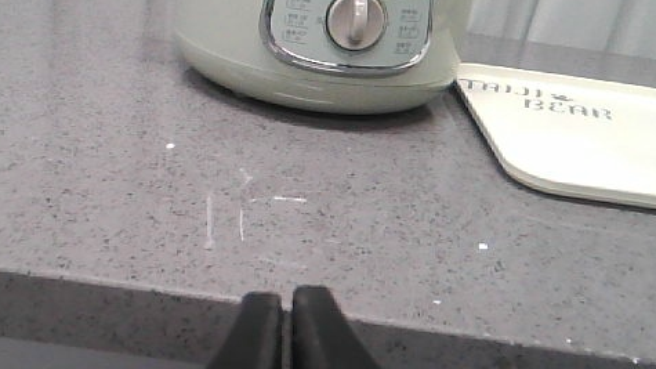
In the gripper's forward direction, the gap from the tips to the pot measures 36.5 centimetres.
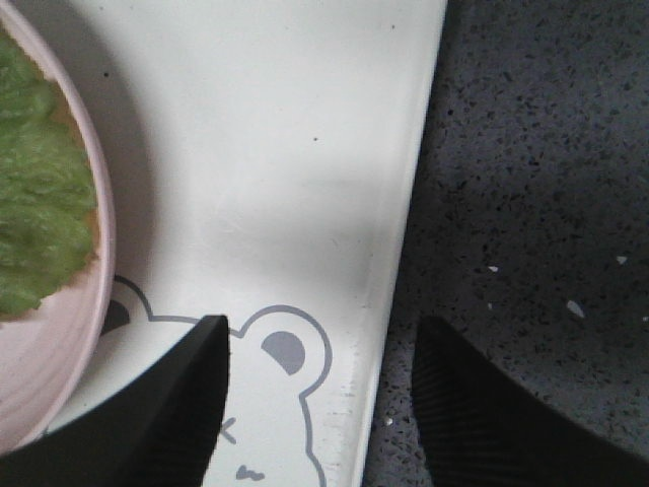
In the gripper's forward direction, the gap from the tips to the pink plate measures 7.3 centimetres.
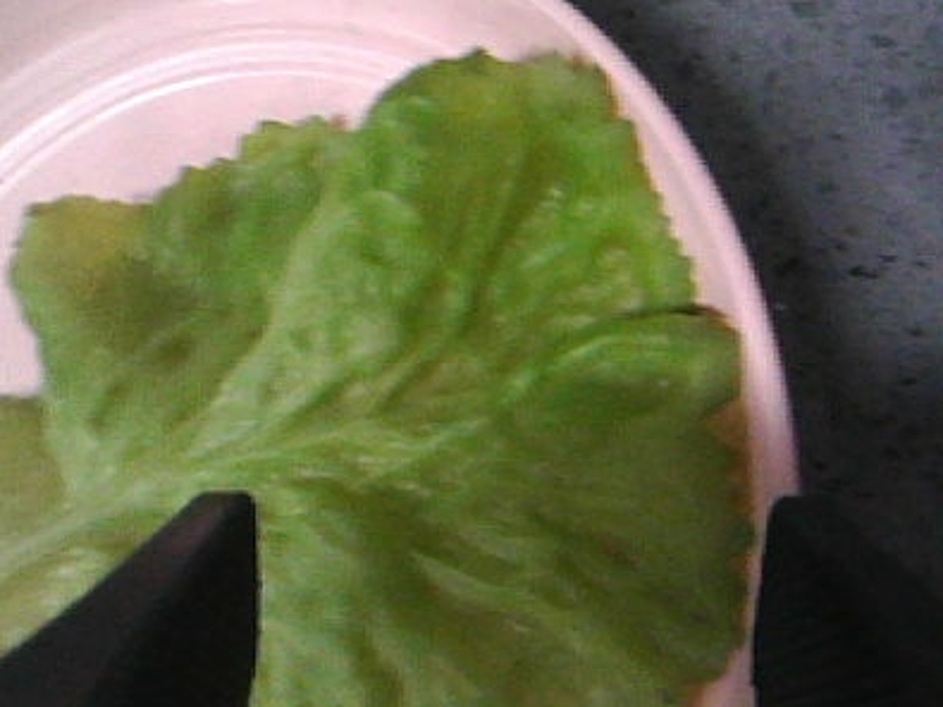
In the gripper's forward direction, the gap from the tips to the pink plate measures 10.4 centimetres.
